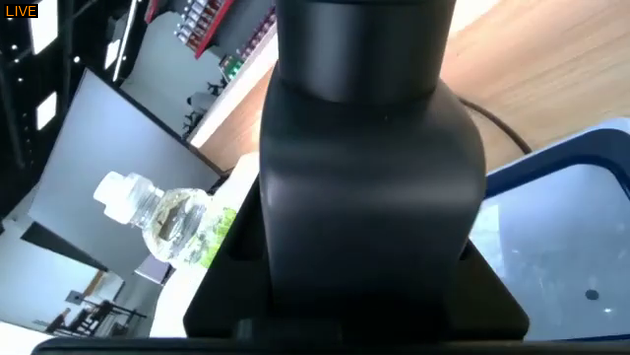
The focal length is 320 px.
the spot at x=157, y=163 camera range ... 64 centimeters
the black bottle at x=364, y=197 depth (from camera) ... 5 centimeters
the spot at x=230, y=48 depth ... 214 centimeters
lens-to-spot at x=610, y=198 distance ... 12 centimeters
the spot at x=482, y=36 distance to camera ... 36 centimeters
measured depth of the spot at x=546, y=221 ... 14 centimeters
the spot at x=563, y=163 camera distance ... 15 centimeters
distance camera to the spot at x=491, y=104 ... 30 centimeters
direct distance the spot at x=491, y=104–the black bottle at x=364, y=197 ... 30 centimeters
